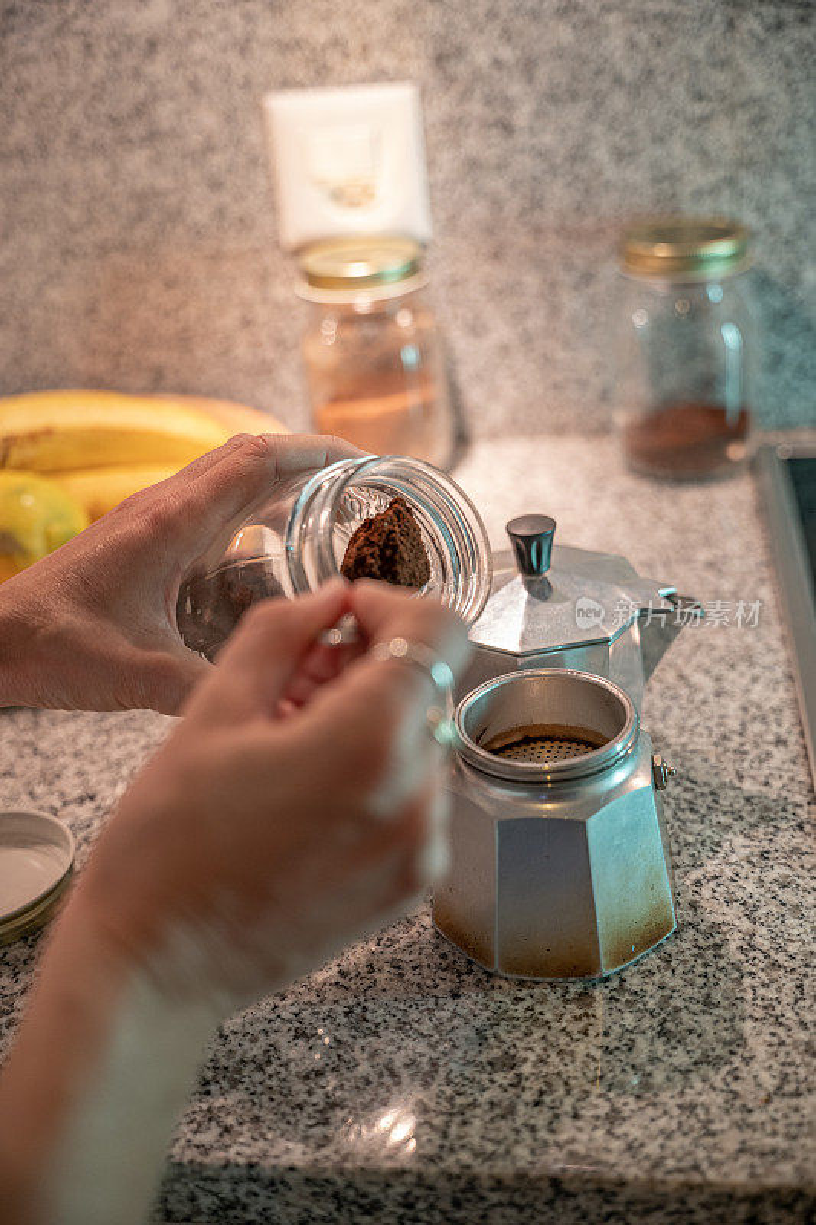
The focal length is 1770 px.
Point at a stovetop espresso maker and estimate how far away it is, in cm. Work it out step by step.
Location: (558, 767)
Opposite edges: (548, 974), (553, 519)
Span in the image = sqrt((553 - 548)^2 + (974 - 519)^2) = 455 px
Physical span ≈ 16.4 cm
Depth = focal length * physical span / span in the image = 1770 * 16.4 / 455 = 63.8 cm
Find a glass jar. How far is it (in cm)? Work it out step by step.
Location: (323, 541)
Opposite edges: (182, 584), (473, 507)
Span in the image = sqrt((473 - 182)^2 + (584 - 507)^2) = 301 px
Physical span ≈ 11.4 cm
Depth = focal length * physical span / span in the image = 1770 * 11.4 / 301 = 67.0 cm
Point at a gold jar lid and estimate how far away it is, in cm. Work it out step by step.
Location: (685, 247)
Opposite edges: (620, 250), (747, 245)
Span in the image = sqrt((747 - 620)^2 + (250 - 245)^2) = 127 px
Physical span ≈ 6.5 cm
Depth = focal length * physical span / span in the image = 1770 * 6.5 / 127 = 90.6 cm
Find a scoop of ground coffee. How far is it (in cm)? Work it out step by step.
Location: (388, 548)
Opposite edges: (342, 573), (420, 532)
Span in the image = sqrt((420 - 342)^2 + (573 - 532)^2) = 88 px
Physical span ≈ 3.3 cm
Depth = focal length * physical span / span in the image = 1770 * 3.3 / 88 = 66.4 cm
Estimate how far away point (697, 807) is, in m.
0.708
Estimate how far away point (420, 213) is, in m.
0.955
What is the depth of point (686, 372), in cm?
96.0
